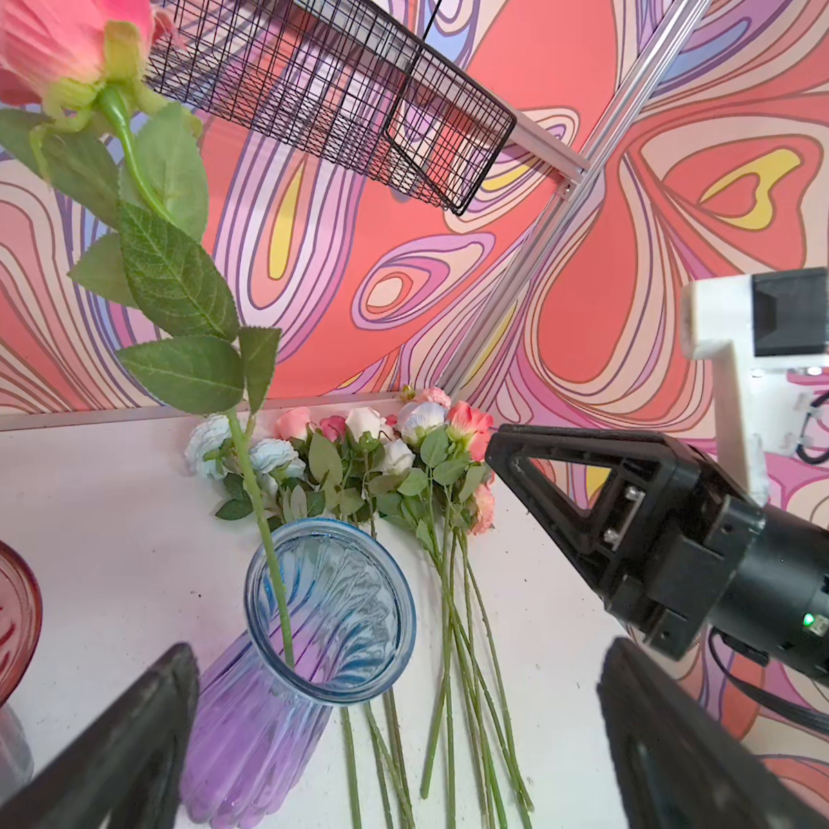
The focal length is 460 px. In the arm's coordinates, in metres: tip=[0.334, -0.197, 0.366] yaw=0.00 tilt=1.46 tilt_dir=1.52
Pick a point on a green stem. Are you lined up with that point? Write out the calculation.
Green stem: at (112, 108)
Spot straight below the gripper: below the image
Error right in the image ≈ -0.125 m
Error up in the image ≈ 0.141 m
Image right, in the arm's axes = (cos(yaw), sin(yaw)) = (cos(0.00), sin(0.00)) = (1.000, 0.000)
Image up, in the arm's axes = (-sin(yaw), cos(yaw)) = (0.000, 1.000)
Move = error right * image right + error up * image up = -0.125 * (1.000, 0.000) + 0.141 * (0.000, 1.000) = (-0.125, 0.141) m
New position = tip + move = (0.334, -0.197) + (-0.125, 0.141) = (0.209, -0.056) m
Length of the move = sqrt((-0.125)^2 + 0.141^2) = 0.188 m
Lined up (within 0.02 m)? 0.188 >= 0.02, so no
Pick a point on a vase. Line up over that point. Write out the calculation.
Vase: at (264, 703)
Spot straight below the gripper: below the image
Error right in the image ≈ 0.020 m
Error up in the image ≈ 0.085 m
Image right, in the arm's axes = (cos(yaw), sin(yaw)) = (cos(0.00), sin(0.00)) = (1.000, 0.000)
Image up, in the arm's axes = (-sin(yaw), cos(yaw)) = (0.000, 1.000)
Move = error right * image right + error up * image up = 0.020 * (1.000, 0.000) + 0.085 * (0.000, 1.000) = (0.020, 0.085) m
New position = tip + move = (0.334, -0.197) + (0.020, 0.085) = (0.354, -0.112) m
Length of the move = sqrt(0.020^2 + 0.085^2) = 0.087 m
Already lined up (within 0.02 m)? 0.087 >= 0.02, so no
